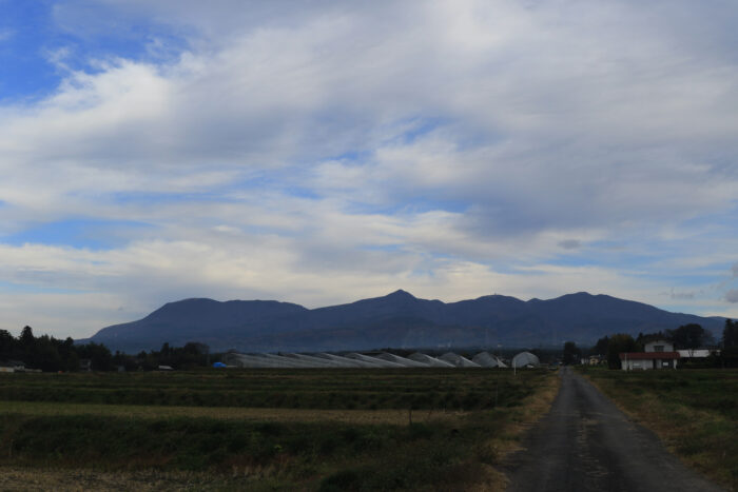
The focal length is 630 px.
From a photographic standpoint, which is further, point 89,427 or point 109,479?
point 89,427

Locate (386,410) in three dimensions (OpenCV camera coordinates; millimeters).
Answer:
(1461, 13817, 52938)

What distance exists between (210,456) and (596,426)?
20.2m

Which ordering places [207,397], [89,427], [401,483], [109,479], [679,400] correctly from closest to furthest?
1. [401,483]
2. [109,479]
3. [89,427]
4. [679,400]
5. [207,397]

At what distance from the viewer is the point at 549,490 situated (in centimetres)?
1728

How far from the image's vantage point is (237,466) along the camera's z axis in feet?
102

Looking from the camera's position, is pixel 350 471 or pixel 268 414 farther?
pixel 268 414

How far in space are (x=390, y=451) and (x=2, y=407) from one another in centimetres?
4493

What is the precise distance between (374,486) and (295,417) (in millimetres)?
27038

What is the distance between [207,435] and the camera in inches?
1368

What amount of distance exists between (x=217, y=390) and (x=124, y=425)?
3350 centimetres

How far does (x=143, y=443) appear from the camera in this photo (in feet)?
116

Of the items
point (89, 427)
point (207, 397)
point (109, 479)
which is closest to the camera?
point (109, 479)

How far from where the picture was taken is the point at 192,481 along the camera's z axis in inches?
1071

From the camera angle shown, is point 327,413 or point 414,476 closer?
point 414,476

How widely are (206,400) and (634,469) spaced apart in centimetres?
4709

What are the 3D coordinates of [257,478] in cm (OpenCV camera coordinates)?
(-463, 971, 2625)

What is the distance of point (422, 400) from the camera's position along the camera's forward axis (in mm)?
57469

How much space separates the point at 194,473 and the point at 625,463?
1925 cm

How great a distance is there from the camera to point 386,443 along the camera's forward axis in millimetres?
30125

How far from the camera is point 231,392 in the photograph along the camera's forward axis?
66.3 m

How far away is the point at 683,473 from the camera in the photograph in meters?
19.8

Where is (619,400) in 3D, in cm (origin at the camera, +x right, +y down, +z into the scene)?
(2071, 1282, 5212)
